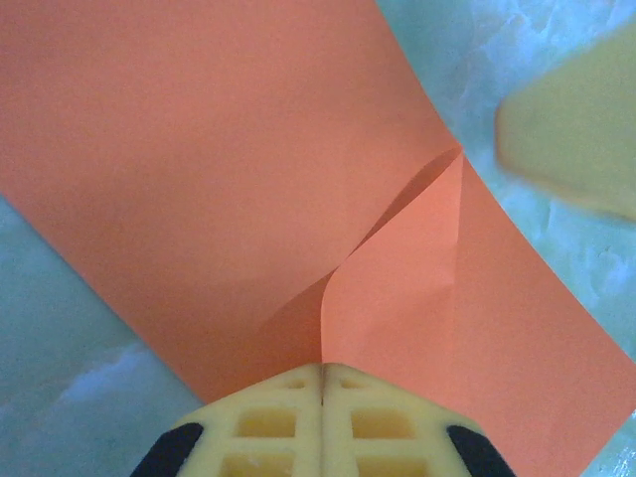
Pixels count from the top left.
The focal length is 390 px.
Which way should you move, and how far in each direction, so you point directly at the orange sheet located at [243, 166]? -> left: 1.8 cm, up: 4.3 cm
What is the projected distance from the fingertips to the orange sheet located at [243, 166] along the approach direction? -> approx. 1.6 cm
